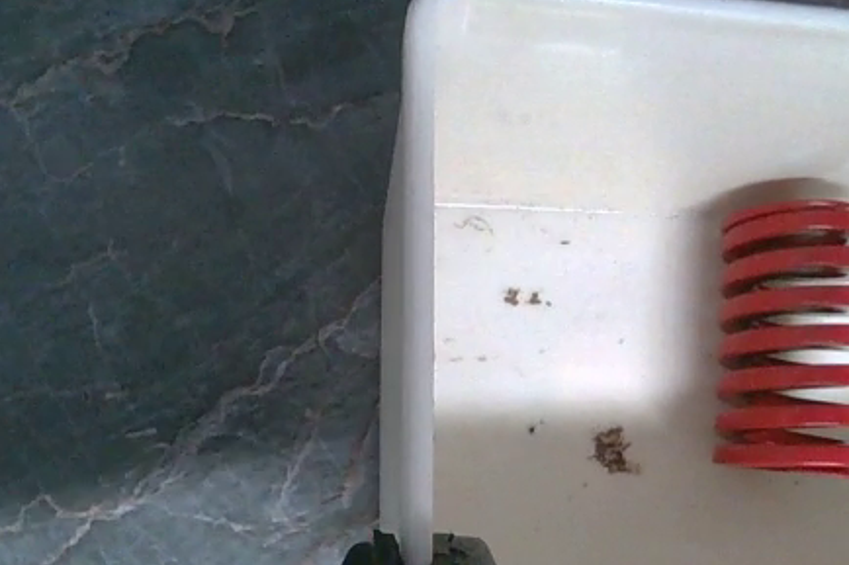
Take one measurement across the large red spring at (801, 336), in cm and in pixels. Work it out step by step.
Actual size ≈ 5.4 cm
Endpoints: (797, 469), (807, 200)
Apparent size = √((807 − 797)² + (469 − 200)²) = 269 px
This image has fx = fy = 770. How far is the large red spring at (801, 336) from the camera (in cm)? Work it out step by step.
Depth = focal length × actual size ÷ apparent size = 770 × 5.4 ÷ 269 = 15.5 cm
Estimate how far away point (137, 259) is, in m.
0.15
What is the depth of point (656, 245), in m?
0.17
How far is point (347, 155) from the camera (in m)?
0.16
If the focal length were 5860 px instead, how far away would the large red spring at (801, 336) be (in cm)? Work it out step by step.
Depth = focal length × actual size ÷ apparent size = 5860 × 5.4 ÷ 269 = 117.6 cm
